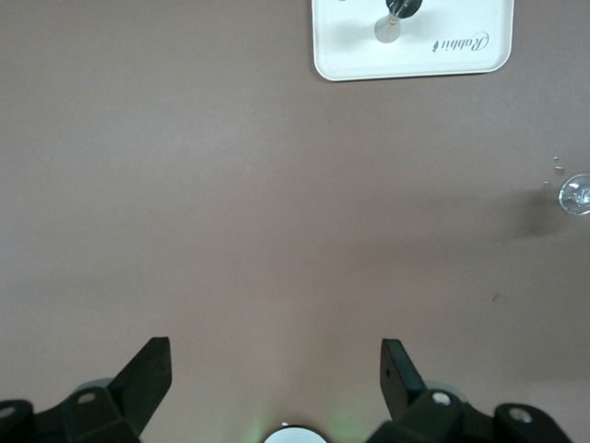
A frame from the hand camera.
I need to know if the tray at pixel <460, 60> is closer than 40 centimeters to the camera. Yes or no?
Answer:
no
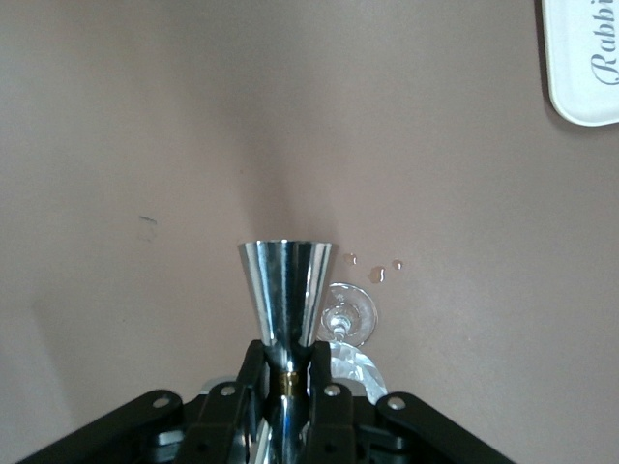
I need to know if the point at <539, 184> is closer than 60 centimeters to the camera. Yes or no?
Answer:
yes
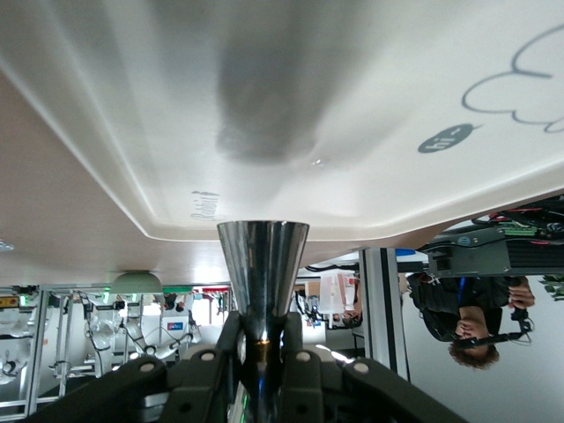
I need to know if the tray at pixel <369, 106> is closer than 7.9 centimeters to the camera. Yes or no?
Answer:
no
